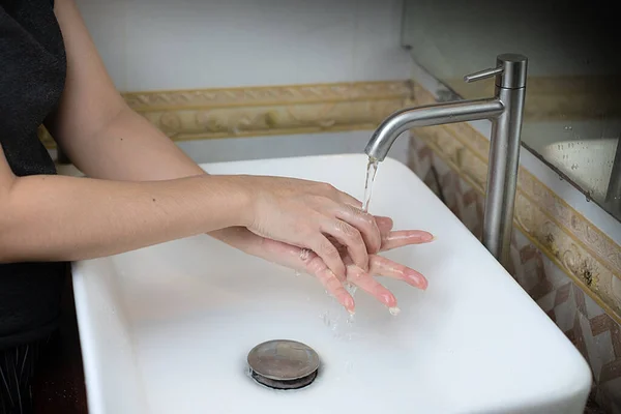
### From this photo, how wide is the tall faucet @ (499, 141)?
0.16 m.

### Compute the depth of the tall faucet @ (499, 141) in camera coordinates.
1.34 m.

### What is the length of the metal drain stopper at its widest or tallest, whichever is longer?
0.08 m.

